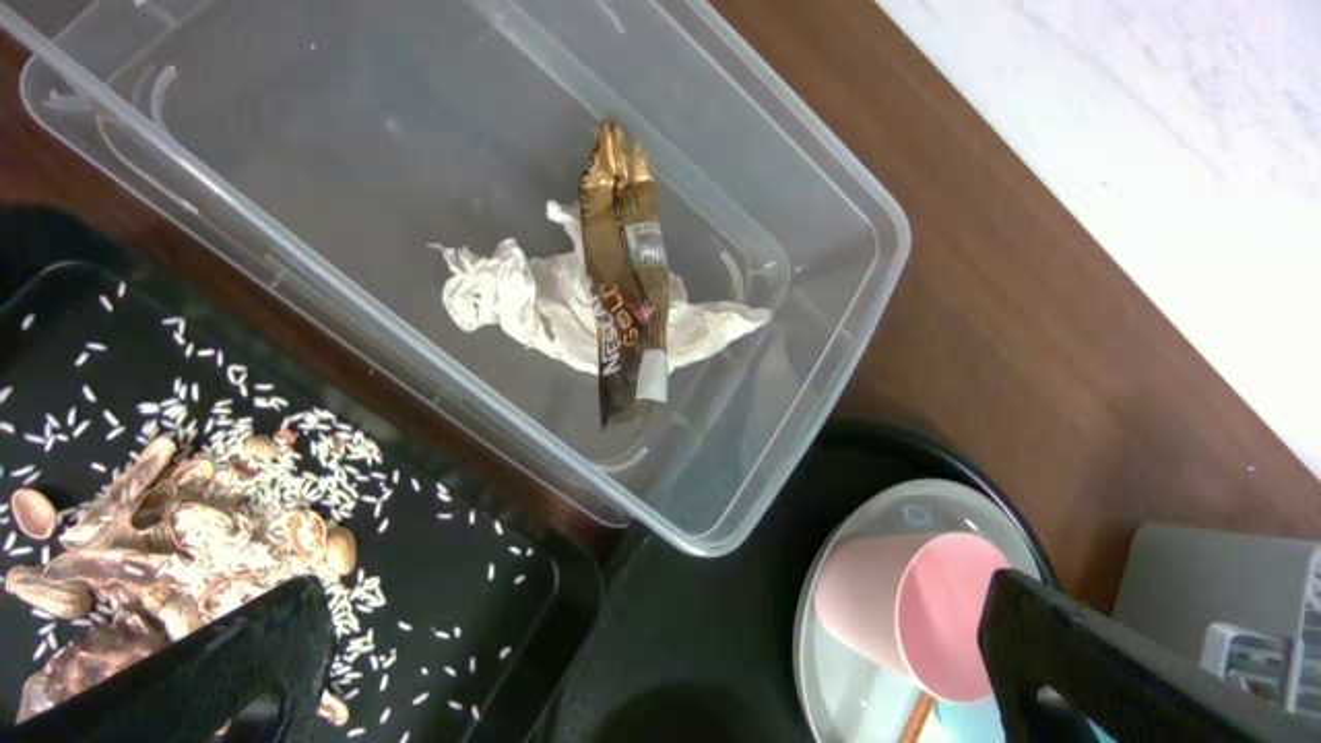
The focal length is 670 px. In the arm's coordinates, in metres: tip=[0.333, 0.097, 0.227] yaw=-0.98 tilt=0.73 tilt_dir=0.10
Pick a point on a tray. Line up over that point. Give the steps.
Tray: pixel (93, 298)
Where the gripper would land: (461, 525)
Gap right in the picture ≈ -0.148 m
Gap up in the picture ≈ 0.090 m
Picture right, in the arm's axes = (cos(yaw), sin(yaw)) = (cos(-0.98), sin(-0.98)) = (0.557, -0.830)
Picture up, in the arm's axes = (-sin(yaw), cos(yaw)) = (0.830, 0.557)
Move = gap right * picture right + gap up * picture up = -0.148 * (0.557, -0.830) + 0.090 * (0.830, 0.557) = (-0.008, 0.173) m
Target = tip + move = (0.333, 0.097) + (-0.008, 0.173) = (0.325, 0.270) m
Length of the move = sqrt((-0.008)^2 + 0.173^2) = 0.173 m
Lined up already (within 0.02 m)? 0.173 >= 0.02, so no
